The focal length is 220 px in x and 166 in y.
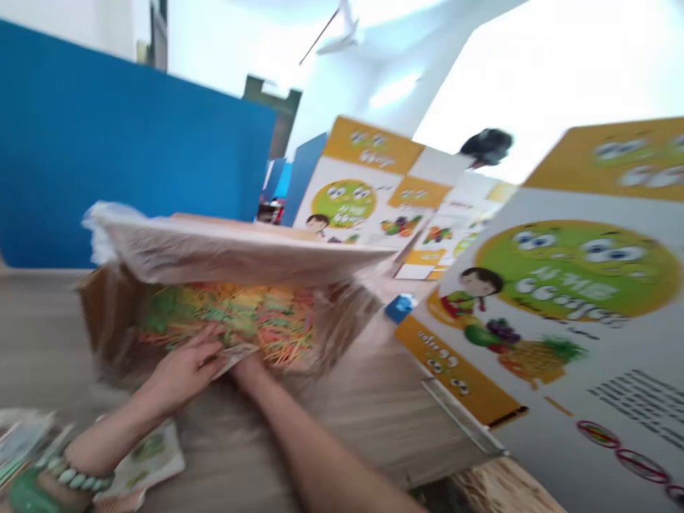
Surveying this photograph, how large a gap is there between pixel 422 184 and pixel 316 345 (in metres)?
0.651

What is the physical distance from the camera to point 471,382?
49.0 cm

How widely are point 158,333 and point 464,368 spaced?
0.605 metres

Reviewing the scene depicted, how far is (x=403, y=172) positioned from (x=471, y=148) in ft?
2.754

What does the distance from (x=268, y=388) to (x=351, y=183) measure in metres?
0.621

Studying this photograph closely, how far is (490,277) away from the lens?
48.4cm

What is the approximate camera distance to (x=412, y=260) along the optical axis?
1.102m

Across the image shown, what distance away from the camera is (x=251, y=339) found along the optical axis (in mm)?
353

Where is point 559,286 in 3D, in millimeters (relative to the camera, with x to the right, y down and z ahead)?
(301, 59, 414)

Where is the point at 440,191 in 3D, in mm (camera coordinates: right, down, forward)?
(291, -266, 810)

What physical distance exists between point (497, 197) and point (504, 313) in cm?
79.4

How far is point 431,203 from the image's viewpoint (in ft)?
2.674

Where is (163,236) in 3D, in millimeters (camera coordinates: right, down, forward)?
(-175, -27, 186)

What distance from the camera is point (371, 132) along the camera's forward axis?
1.851ft

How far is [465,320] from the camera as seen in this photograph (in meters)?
0.504

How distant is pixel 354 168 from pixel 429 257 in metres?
0.694

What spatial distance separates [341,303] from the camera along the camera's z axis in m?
0.399

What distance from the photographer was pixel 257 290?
490mm
